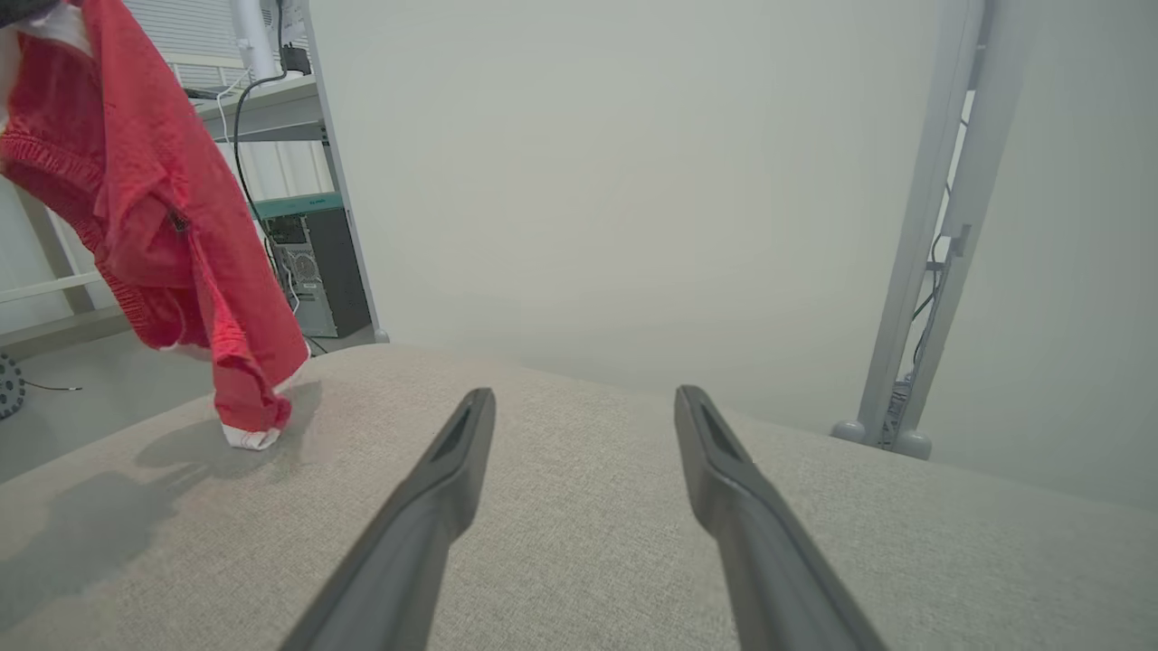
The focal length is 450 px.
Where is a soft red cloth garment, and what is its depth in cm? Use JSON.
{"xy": [110, 152], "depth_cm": 24.1}
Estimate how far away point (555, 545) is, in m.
0.25
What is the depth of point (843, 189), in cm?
50.8
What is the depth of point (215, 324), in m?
0.28
